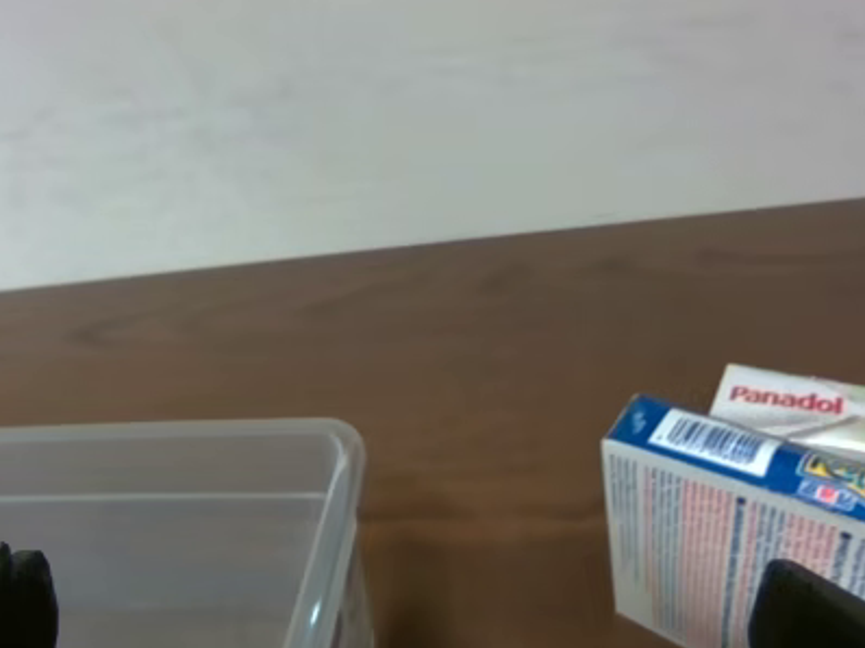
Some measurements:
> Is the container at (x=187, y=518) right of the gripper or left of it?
Left.
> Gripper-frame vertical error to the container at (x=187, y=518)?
Down 0.107 m.
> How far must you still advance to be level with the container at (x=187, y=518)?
0.159 m.
